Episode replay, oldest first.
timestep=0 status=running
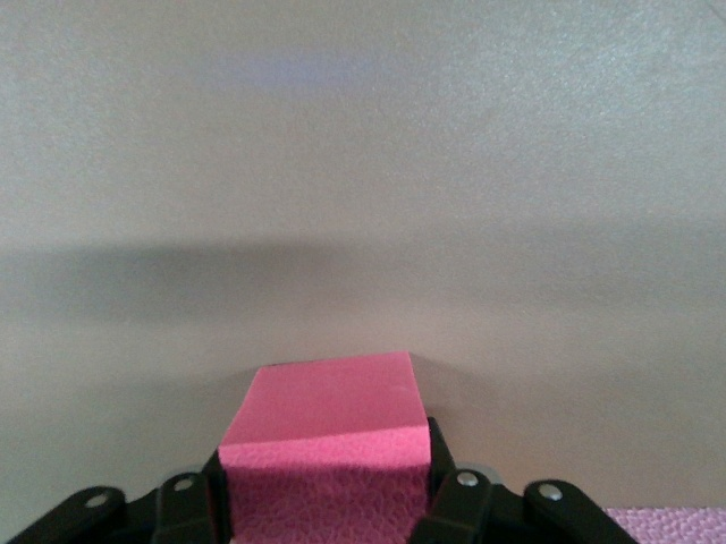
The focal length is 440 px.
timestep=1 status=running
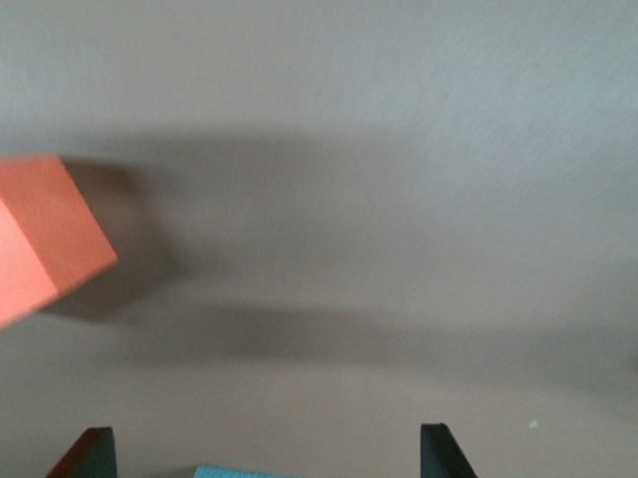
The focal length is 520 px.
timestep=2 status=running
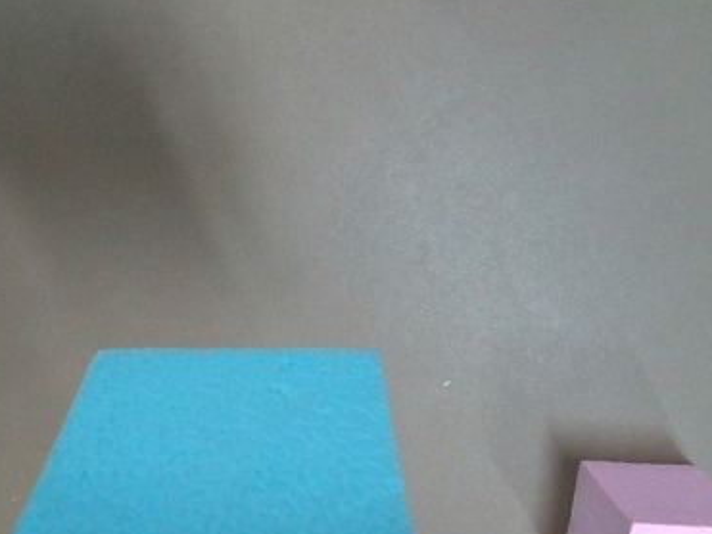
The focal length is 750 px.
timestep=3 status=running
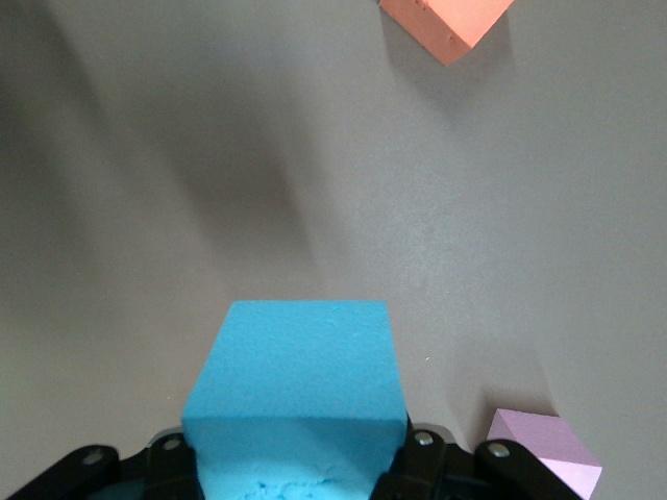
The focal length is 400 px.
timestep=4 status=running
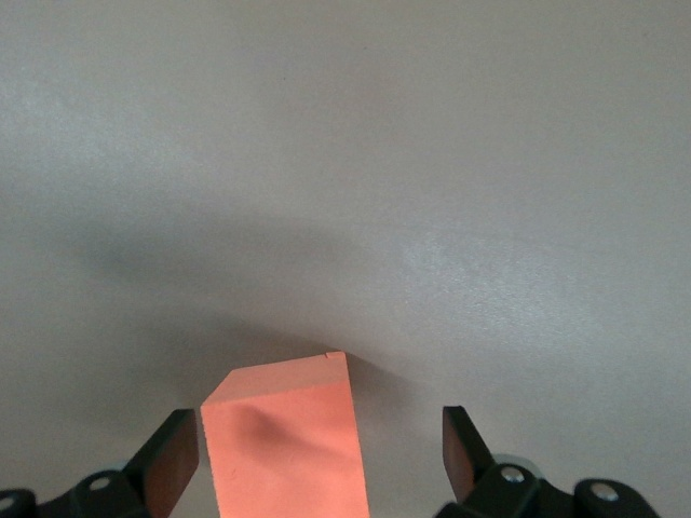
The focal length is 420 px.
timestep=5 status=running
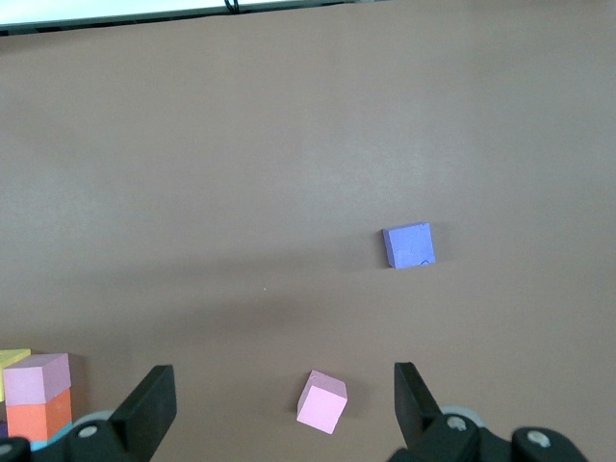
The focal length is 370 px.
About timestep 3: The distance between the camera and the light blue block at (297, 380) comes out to 12 cm.
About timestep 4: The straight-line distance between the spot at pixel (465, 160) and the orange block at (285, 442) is 17 cm.
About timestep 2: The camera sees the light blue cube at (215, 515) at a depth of 11 cm.
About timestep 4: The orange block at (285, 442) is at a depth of 17 cm.
